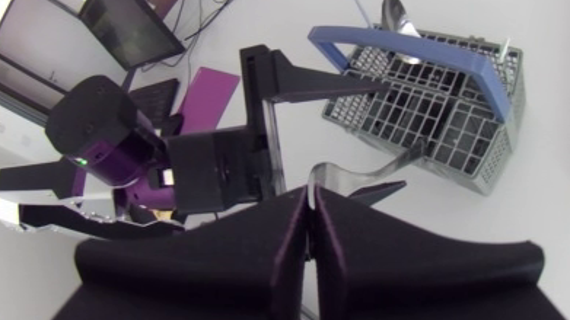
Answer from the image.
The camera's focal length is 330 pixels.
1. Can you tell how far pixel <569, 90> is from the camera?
Estimated at 305 millimetres.
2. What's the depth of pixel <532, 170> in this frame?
I'd estimate 324 millimetres.
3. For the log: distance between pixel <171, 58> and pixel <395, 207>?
Estimated: 1065 millimetres.
